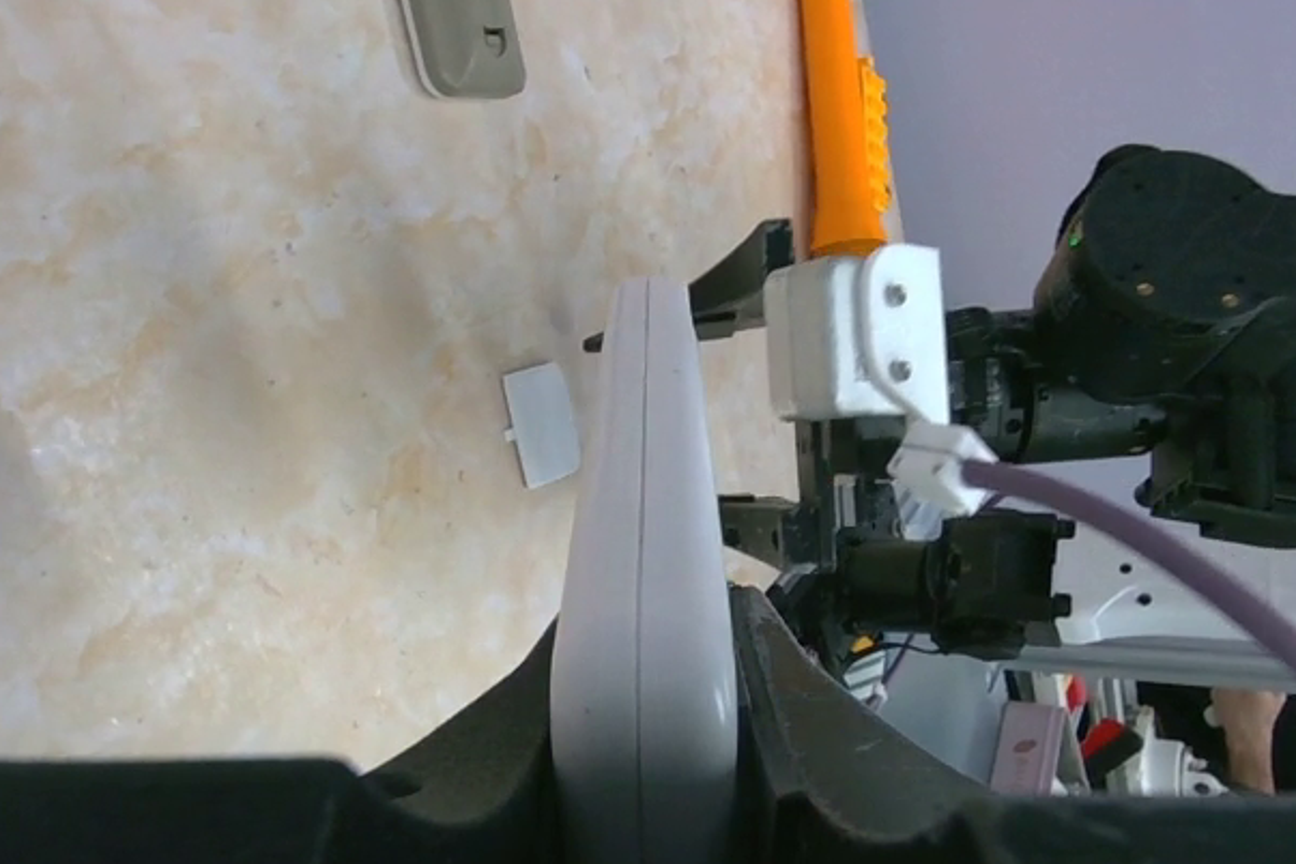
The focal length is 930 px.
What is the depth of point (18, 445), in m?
0.24
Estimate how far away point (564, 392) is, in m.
0.41
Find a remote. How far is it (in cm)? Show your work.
Location: (461, 26)
Opposite edges: (411, 44), (514, 21)
Span in the image = √((514 - 411)² + (44 - 21)²) = 106 px
Actual span ≈ 4.2 cm
Depth = focal length · actual span / span in the image = 930 · 4.2 / 106 = 36.8 cm
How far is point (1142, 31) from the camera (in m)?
0.68
